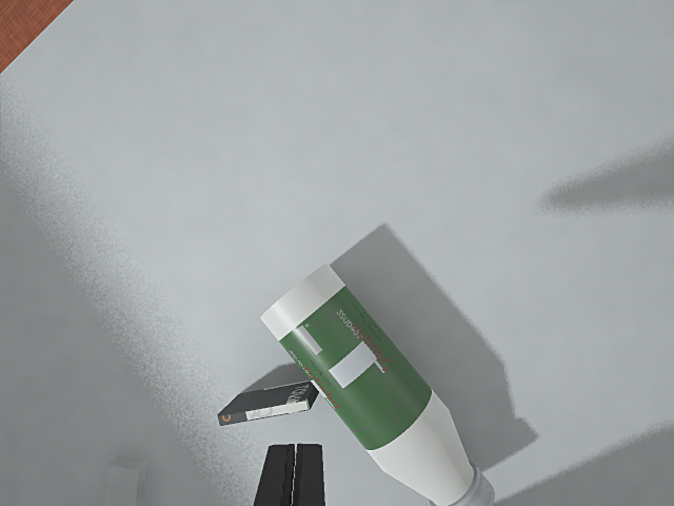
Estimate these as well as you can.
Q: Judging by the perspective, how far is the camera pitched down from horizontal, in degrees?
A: Approx. 81 deg.
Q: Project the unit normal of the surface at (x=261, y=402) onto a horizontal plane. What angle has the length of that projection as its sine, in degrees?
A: Approx. 89 deg.
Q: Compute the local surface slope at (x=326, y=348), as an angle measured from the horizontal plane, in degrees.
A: Approx. 3 deg.
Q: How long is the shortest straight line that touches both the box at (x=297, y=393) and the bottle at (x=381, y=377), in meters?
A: Approx. 0.006 meters.
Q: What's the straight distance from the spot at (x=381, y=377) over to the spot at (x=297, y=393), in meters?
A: Approx. 0.055 meters.
